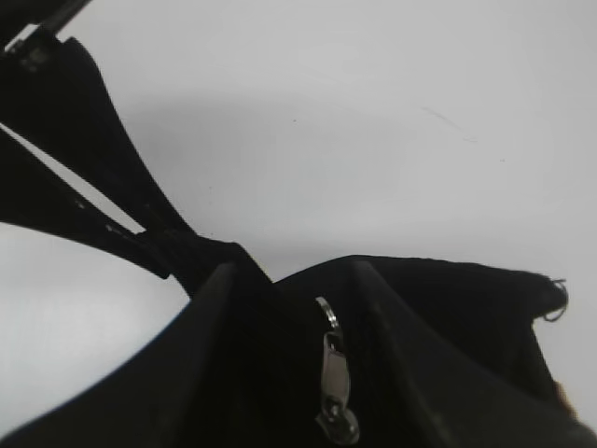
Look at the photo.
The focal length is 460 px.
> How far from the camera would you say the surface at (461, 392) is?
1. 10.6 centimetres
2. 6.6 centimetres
2. 6.6 centimetres
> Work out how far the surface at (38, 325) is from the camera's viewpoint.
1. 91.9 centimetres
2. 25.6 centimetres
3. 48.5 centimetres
2. 25.6 centimetres
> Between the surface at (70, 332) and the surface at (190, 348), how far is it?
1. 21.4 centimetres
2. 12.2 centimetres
1. 21.4 centimetres
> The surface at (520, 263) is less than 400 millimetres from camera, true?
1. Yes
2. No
1. Yes
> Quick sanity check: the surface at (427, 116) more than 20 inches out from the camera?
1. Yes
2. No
2. No
